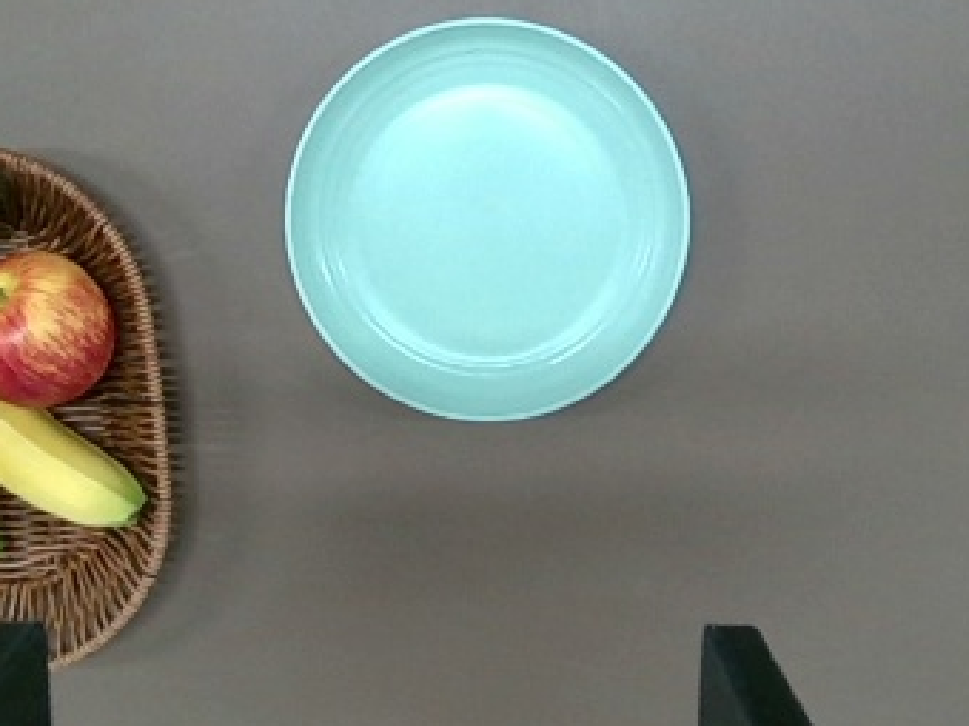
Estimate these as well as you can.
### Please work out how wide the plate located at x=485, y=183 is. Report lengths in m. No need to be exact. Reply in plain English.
Edge to edge, the plate located at x=485, y=183 spans 0.20 m.

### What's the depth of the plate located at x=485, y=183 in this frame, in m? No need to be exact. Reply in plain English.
The distance between the lens and the plate located at x=485, y=183 is 0.56 m.

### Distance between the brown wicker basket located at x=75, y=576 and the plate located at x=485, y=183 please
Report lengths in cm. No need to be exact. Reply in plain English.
The segment joining the brown wicker basket located at x=75, y=576 and the plate located at x=485, y=183 has a length of 30 cm.

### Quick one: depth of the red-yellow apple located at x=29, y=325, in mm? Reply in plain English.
The red-yellow apple located at x=29, y=325 lies at roughly 511 mm from the camera.

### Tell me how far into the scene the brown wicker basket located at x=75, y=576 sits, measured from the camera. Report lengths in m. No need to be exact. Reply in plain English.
From the lens, the brown wicker basket located at x=75, y=576 is about 0.59 m away.

